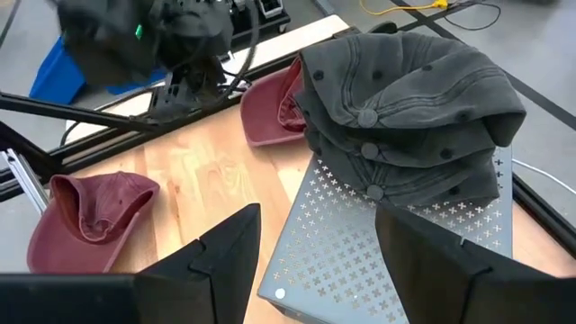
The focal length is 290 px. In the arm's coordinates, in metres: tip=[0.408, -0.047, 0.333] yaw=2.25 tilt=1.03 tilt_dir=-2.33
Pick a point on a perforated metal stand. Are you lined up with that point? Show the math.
Perforated metal stand: pixel (346, 254)
Where the gripper would land, going straight down: (344, 315)
Gap right in the image ≈ 0.008 m
Gap up in the image ≈ 0.055 m
Image right, in the arm's axes = (cos(yaw), sin(yaw)) = (cos(2.25), sin(2.25)) = (-0.628, 0.778)
Image up, in the arm's axes = (-sin(yaw), cos(yaw)) = (-0.778, -0.628)
Move = gap right × image right + gap up × image up = 0.008 × (-0.628, 0.778) + 0.055 × (-0.778, -0.628) = (-0.048, -0.028) m
New position = tip + move = (0.408, -0.047) + (-0.048, -0.028) = (0.360, -0.075) m
Length of the move = √((-0.048)² + (-0.028)²) = 0.056 m
Lined up (within 0.02 m)? 0.056 ≥ 0.02, so no
